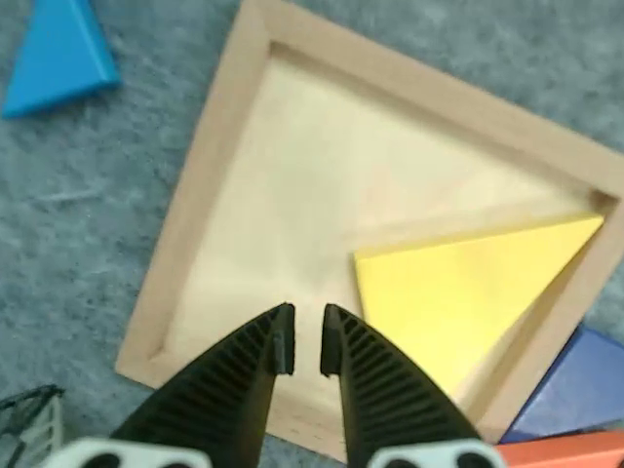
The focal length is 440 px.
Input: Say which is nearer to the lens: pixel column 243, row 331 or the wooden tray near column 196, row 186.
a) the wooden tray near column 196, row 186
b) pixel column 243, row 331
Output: b)
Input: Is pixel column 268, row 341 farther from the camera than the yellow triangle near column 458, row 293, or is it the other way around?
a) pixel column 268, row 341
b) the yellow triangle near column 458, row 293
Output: b)
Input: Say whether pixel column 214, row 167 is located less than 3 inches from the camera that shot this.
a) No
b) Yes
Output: a)
